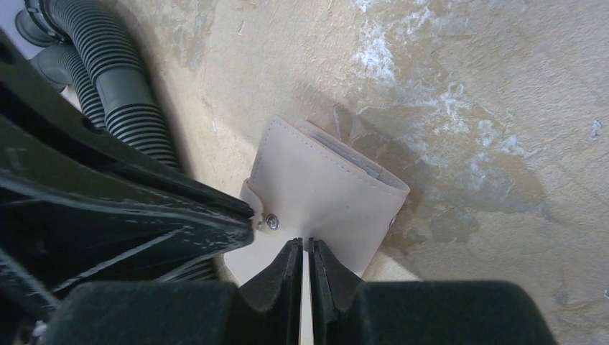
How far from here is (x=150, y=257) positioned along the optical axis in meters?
0.136

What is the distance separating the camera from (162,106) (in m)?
0.288

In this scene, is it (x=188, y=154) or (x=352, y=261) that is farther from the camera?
(x=188, y=154)

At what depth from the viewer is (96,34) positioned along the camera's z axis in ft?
0.908

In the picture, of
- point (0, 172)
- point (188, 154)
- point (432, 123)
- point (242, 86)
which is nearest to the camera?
point (0, 172)

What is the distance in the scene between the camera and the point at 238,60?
0.692 ft

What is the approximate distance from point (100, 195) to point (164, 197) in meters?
0.024

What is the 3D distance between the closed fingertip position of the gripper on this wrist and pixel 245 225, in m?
0.031

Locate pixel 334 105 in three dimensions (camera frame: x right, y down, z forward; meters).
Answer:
(0.013, -0.037, 0.164)

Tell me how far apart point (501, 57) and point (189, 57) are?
222 mm

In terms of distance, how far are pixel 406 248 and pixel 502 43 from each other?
93 millimetres

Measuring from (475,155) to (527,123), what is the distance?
2.0 cm

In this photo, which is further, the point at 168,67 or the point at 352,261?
the point at 168,67

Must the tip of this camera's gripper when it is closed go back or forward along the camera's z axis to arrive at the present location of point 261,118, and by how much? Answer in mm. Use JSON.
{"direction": "forward", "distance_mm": 55}

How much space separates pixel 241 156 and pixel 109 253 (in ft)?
0.366

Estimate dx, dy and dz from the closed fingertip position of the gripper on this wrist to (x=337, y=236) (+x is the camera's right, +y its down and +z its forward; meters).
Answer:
(0.015, -0.007, 0.002)

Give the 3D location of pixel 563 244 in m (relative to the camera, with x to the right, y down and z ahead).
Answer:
(0.089, 0.024, 0.108)

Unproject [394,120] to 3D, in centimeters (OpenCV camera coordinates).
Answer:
(3.9, -2.6, 14.4)

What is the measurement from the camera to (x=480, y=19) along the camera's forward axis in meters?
0.117

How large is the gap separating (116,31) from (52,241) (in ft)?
0.824

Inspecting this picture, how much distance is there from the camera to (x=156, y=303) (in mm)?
33

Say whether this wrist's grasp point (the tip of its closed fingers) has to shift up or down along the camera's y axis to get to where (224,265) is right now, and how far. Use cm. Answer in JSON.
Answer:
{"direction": "down", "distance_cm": 3.6}

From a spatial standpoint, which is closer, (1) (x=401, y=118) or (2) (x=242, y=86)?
(1) (x=401, y=118)

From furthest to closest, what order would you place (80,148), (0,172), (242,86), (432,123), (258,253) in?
(242,86), (258,253), (432,123), (80,148), (0,172)

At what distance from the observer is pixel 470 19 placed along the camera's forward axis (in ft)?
0.391

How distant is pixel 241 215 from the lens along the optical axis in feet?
0.497

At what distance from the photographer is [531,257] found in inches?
4.51
